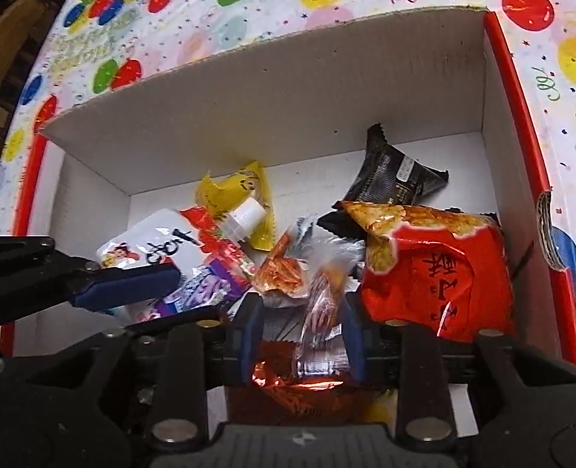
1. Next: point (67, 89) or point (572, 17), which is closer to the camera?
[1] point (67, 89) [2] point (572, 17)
2
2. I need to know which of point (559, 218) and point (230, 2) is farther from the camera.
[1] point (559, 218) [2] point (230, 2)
2
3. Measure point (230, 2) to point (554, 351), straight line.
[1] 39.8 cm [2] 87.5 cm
1
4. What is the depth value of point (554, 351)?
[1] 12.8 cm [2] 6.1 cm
1
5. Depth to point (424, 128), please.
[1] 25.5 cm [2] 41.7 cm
1
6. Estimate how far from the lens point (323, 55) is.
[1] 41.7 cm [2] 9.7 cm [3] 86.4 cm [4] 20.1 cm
4
